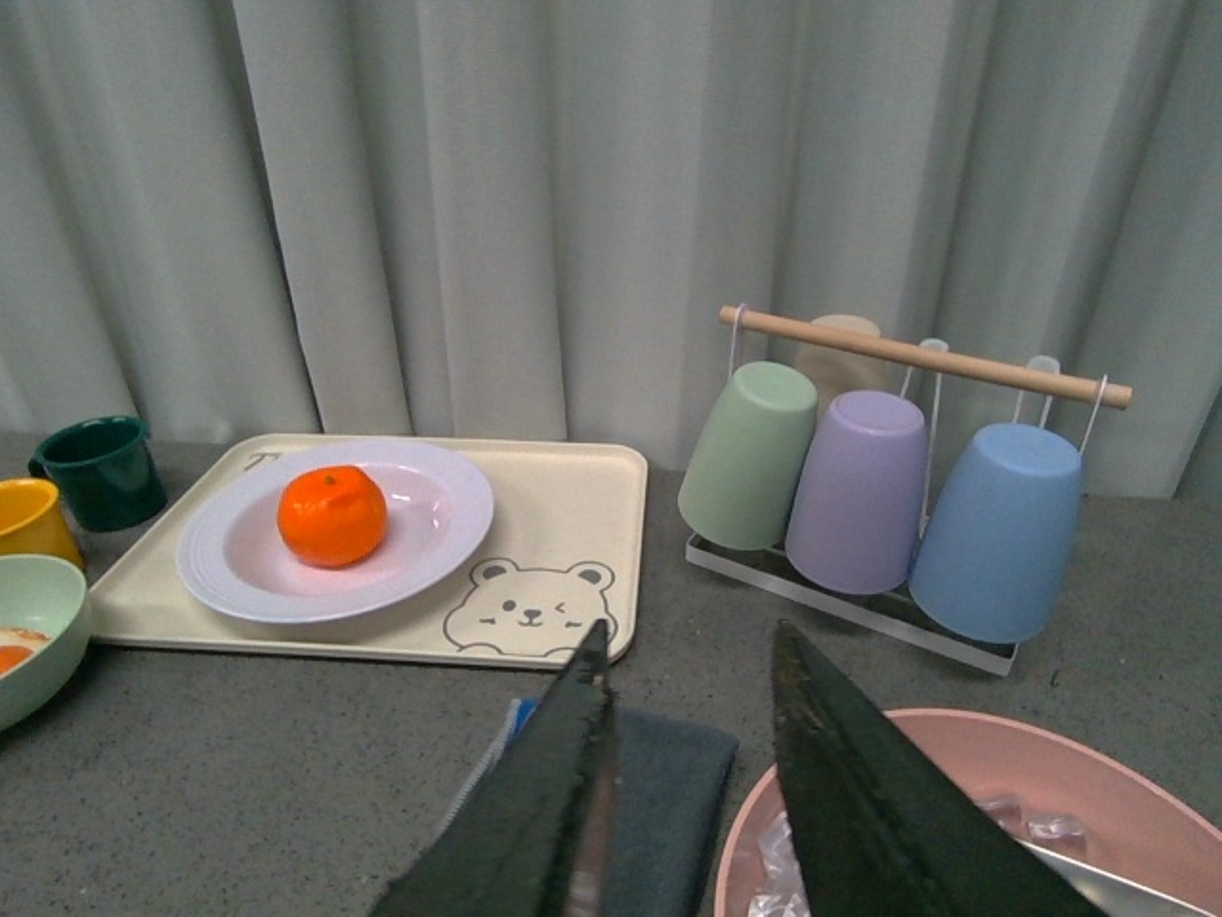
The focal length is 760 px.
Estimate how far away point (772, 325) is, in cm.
52.3
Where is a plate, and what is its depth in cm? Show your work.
Location: (235, 562)
Edges: (178, 570), (491, 492)
Size in the image = √((491 − 178)² + (570 − 492)²) = 323 px
Physical size ≈ 22.2 cm
Distance from the camera = focal length × physical size ÷ size in the image = 760 × 22.2 ÷ 323 = 52.2 cm
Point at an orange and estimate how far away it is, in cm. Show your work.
Location: (333, 507)
Edges: (277, 516), (386, 516)
Size in the image = 386 − 277 = 109 px
Physical size ≈ 7.5 cm
Distance from the camera = focal length × physical size ÷ size in the image = 760 × 7.5 ÷ 109 = 52.3 cm
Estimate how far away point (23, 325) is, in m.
0.675
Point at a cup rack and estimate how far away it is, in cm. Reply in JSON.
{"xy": [888, 612], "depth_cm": 50.5}
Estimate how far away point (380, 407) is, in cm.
69.7
